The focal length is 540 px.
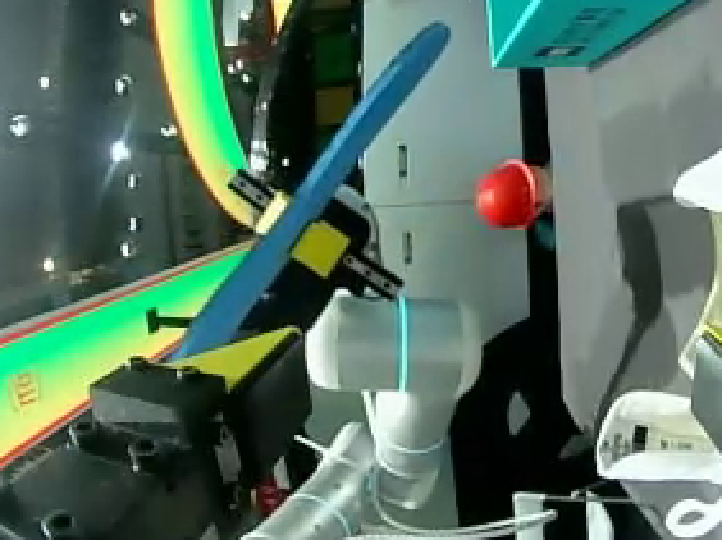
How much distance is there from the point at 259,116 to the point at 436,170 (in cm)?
94.5

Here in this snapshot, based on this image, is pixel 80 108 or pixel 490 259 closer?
pixel 490 259

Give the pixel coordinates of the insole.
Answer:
(349, 157)

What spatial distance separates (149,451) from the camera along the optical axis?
0.250 feet

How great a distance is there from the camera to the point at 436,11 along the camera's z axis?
97.19 inches

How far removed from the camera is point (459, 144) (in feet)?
8.424

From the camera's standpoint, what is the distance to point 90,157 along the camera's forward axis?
603.9 cm

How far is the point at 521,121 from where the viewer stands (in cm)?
254.2

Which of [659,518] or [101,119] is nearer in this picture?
[659,518]

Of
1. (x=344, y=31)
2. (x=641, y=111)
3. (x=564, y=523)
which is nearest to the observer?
(x=641, y=111)

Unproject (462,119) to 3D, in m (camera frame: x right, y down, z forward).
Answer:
(0.489, -0.738, 2.547)

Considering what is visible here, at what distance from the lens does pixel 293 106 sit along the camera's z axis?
8.920 ft

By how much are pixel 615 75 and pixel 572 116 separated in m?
0.215

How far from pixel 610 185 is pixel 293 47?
7.624 ft

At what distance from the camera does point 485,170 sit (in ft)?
8.478

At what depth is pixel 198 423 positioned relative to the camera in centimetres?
8.0

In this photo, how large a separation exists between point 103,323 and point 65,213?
4.316 ft

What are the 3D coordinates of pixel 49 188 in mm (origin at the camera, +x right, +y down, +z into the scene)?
(-3652, -689, 5521)
